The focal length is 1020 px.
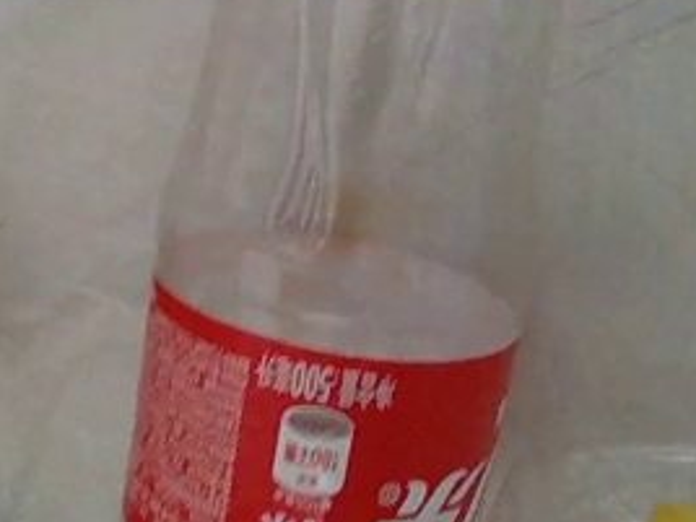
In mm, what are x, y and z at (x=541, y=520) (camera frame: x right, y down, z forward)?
(37, 50, 208)

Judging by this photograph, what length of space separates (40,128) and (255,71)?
5.3cm

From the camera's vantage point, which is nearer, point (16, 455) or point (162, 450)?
point (162, 450)

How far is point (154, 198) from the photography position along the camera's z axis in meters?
0.215

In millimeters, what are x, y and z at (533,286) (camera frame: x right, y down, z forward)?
(34, 4, 198)

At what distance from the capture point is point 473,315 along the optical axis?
15.7 cm

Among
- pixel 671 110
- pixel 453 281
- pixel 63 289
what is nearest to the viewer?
pixel 453 281

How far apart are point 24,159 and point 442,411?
0.119 m

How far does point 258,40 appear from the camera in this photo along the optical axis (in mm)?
201

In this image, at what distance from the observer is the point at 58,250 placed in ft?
0.739

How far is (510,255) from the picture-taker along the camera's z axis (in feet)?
0.648

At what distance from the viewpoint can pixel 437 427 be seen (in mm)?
153

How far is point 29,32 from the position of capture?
0.214 meters

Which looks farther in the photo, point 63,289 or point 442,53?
point 63,289

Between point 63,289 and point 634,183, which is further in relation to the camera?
point 63,289

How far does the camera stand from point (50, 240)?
225 millimetres

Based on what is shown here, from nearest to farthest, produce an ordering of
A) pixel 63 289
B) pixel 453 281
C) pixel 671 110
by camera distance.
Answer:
pixel 453 281 < pixel 671 110 < pixel 63 289

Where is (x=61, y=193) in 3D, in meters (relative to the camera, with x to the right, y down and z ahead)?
(-0.064, -0.015, 0.222)

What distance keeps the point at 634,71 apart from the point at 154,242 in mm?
102

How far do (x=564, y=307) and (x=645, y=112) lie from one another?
1.52 inches

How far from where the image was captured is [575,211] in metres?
0.192

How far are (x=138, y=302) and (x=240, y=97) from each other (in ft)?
0.170

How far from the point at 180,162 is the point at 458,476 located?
0.296 feet
